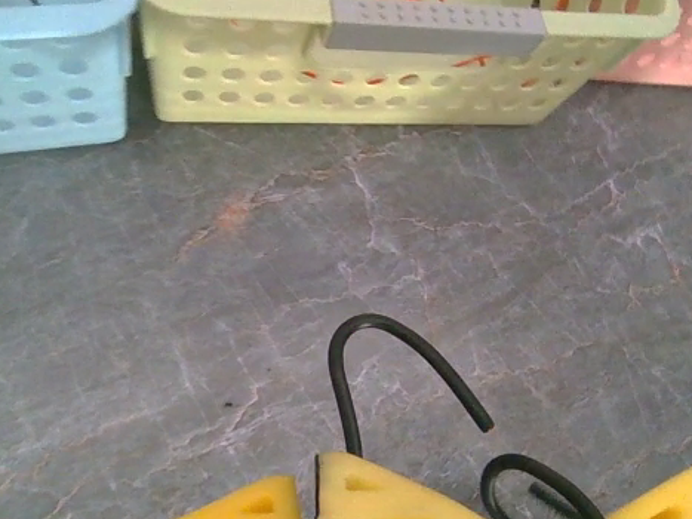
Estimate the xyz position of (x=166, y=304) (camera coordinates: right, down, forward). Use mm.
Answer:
(-70, 18, 222)

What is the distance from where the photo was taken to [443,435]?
0.234 m

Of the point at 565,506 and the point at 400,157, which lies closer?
the point at 565,506

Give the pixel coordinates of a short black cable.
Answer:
(431, 355)

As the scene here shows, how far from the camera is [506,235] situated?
279 mm

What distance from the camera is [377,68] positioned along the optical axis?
0.233 metres

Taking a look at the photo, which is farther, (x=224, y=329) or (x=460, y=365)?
(x=460, y=365)

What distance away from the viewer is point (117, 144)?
240 millimetres

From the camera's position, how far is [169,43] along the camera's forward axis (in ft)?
0.650

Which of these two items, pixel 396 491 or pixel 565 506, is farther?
pixel 565 506

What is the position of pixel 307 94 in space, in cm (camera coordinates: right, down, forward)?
(-1.6, -6.8, 24.3)

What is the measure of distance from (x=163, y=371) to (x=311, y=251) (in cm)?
7.8

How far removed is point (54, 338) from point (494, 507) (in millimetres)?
179

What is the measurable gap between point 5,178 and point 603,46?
245 mm

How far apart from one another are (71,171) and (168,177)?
3.9cm

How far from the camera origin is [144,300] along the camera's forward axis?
22.0 cm

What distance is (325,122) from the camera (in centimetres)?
26.9

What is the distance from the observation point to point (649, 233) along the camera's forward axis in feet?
0.999
